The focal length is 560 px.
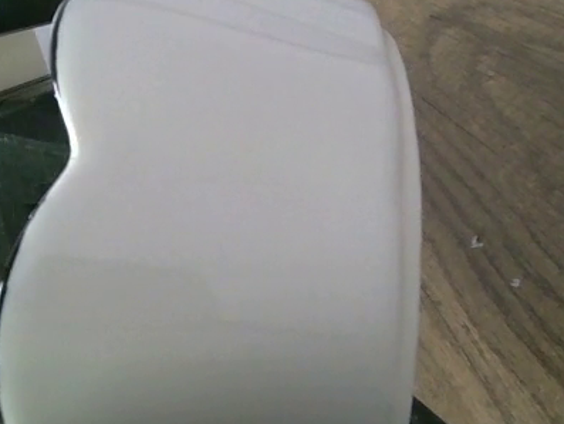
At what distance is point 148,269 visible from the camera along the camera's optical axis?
6.4cm

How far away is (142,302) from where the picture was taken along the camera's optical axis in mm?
63

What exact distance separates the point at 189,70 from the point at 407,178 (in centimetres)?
3.2

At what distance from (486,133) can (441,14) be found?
0.102 meters

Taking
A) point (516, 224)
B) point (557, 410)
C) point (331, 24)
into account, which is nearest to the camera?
point (331, 24)

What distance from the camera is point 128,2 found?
72mm

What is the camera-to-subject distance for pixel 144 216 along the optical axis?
6.5 cm

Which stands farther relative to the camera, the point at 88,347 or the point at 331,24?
the point at 331,24

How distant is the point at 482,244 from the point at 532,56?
0.101 m

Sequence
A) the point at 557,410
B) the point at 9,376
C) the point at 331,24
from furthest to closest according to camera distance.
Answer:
the point at 557,410 → the point at 331,24 → the point at 9,376

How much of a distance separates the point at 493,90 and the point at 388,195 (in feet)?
0.807

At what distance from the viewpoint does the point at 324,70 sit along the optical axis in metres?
0.078

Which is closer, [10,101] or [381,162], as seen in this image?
[381,162]

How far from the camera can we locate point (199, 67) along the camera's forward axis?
0.072 meters

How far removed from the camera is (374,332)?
2.78 inches

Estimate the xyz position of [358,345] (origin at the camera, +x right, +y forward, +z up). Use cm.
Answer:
(0.9, 7.0, -1.6)

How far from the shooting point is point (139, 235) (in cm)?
6.5

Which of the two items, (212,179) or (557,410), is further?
(557,410)

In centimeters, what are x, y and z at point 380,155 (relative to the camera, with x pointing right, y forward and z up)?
(1.3, 7.5, 0.7)

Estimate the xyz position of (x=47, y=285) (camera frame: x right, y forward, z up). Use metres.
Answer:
(-0.027, 0.061, -0.008)

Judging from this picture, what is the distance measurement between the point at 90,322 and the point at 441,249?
23.1cm

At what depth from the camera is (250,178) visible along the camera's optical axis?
0.069m
